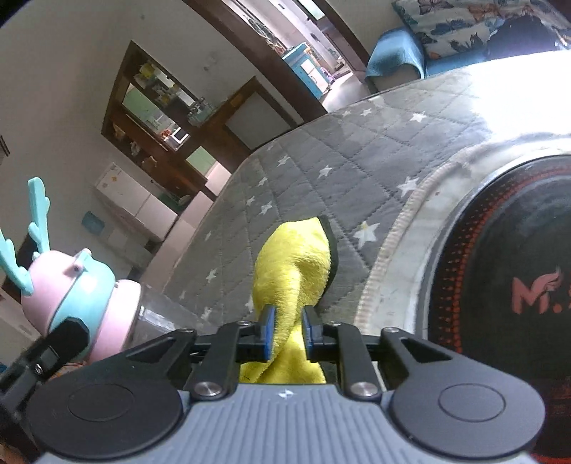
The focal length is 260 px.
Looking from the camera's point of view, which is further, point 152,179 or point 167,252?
point 152,179

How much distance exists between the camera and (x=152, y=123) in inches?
137.51

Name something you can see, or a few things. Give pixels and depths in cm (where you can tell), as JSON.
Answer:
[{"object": "yellow cloth", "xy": [294, 271]}, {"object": "round black dish", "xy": [500, 286], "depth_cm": 12.1}, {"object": "grey star-quilted mattress", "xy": [303, 186], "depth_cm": 34.3}]

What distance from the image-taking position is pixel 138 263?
3662 mm

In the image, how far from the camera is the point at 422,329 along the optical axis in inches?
5.77

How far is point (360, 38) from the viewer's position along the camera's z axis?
4.376 feet

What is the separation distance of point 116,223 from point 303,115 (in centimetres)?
323.5

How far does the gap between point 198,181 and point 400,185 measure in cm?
376.7

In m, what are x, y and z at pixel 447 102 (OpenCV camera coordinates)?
(0.191, -0.175, 0.240)

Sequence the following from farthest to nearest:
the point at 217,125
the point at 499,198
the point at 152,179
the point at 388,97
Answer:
the point at 152,179 → the point at 217,125 → the point at 388,97 → the point at 499,198

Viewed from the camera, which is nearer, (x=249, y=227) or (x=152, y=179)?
(x=249, y=227)

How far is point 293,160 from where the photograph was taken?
424 mm

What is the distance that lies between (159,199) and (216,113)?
2806mm

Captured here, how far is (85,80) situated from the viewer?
7.012 feet

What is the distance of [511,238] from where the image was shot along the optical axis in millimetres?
126

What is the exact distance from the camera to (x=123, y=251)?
3566mm

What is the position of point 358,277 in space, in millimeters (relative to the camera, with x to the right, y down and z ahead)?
(56, 20, 201)

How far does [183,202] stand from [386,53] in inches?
152.31
